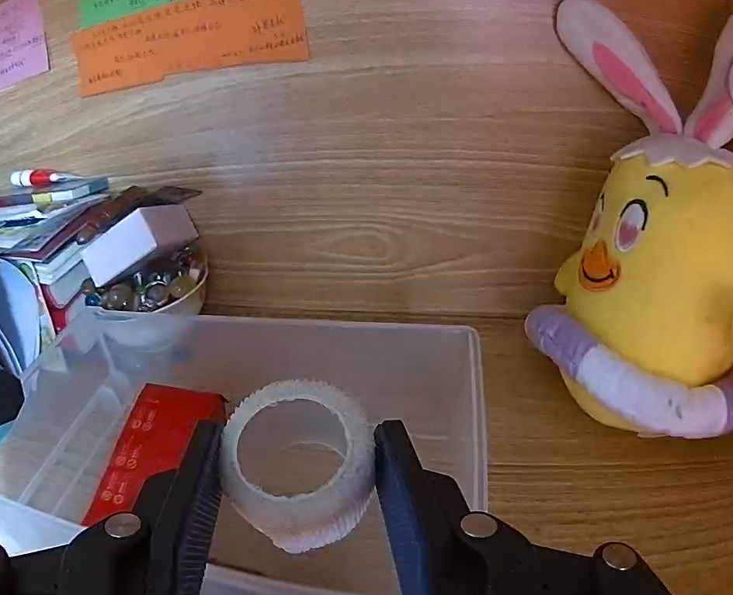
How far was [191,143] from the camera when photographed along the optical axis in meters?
0.36

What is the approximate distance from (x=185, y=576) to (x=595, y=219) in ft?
0.94

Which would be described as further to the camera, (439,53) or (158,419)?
(439,53)

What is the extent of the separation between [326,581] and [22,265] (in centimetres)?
32.2

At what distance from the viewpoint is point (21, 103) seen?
1.144 feet

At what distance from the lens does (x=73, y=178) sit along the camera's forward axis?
37.6 cm

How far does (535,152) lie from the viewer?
12.83 inches

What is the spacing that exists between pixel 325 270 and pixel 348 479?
1.010 ft

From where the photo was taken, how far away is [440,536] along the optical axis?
74 mm

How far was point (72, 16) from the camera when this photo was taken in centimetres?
30.1

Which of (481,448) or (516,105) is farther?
(516,105)

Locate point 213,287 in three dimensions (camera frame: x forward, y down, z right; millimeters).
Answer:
(422, -10, -139)

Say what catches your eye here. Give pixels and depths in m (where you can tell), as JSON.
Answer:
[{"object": "red packet", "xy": [149, 447], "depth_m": 0.255}, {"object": "white ribbed tape roll", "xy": [298, 470]}]

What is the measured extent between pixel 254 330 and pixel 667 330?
0.753 feet

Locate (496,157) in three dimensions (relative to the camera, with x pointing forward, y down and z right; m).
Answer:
(0.334, -0.102, 0.097)

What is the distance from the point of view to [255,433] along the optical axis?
0.371 ft

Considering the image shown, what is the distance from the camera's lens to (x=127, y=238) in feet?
1.08
